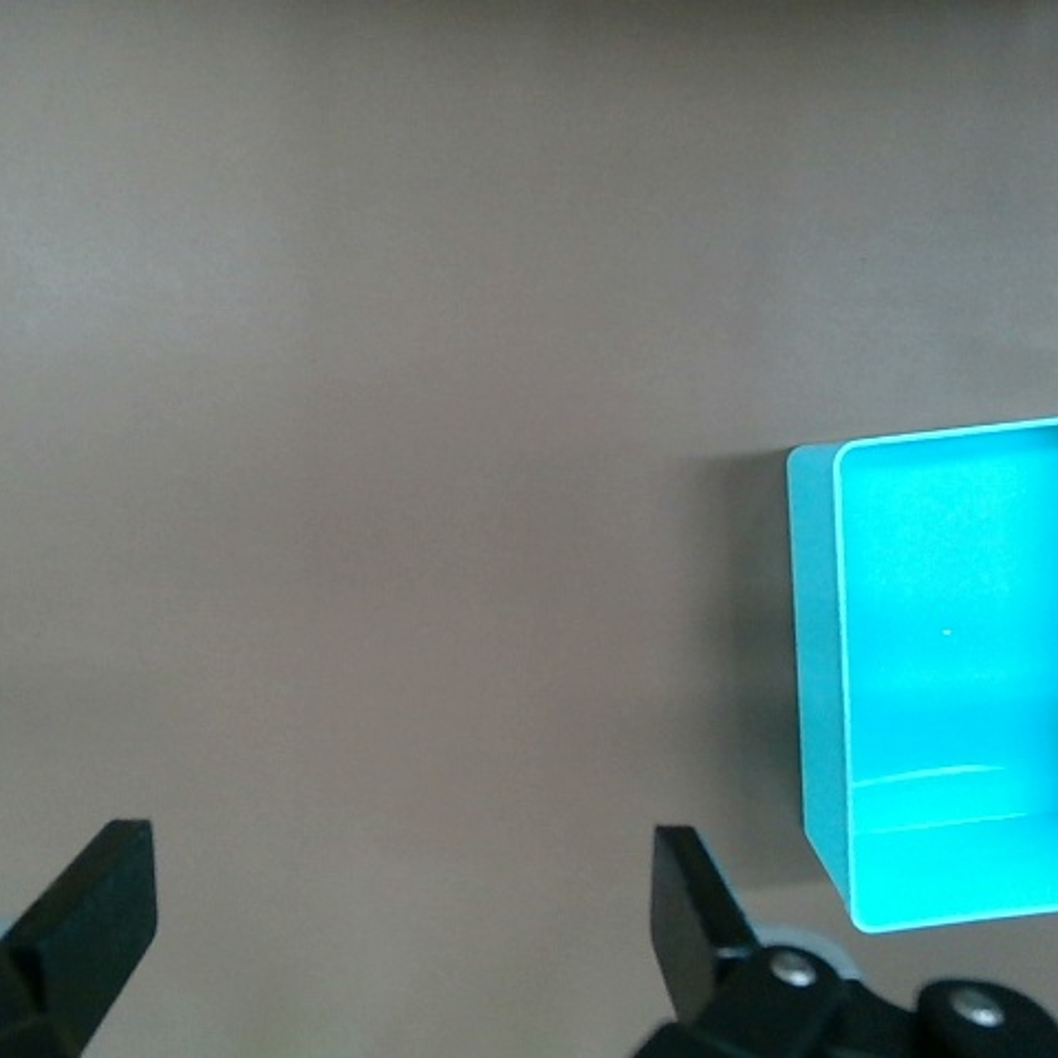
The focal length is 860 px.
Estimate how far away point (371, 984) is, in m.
0.663
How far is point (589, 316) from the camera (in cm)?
58.6
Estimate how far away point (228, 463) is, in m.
0.599
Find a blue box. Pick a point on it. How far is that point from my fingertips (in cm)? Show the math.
Where the fingertips would meet: pixel (412, 843), depth: about 16.4 cm
Blue box: pixel (979, 567), depth: about 61.6 cm
Forward = object depth - fingertip depth = 61.6 - 16.4 = 45.2 cm
Right of the fingertips: about 38.3 cm
Down from the fingertips: about -3.4 cm
Distance = sqrt(forward^2 + right^2 + down^2) = sqrt(45.2^2 + 38.3^2 + (-3.4)^2) = 59.3 cm
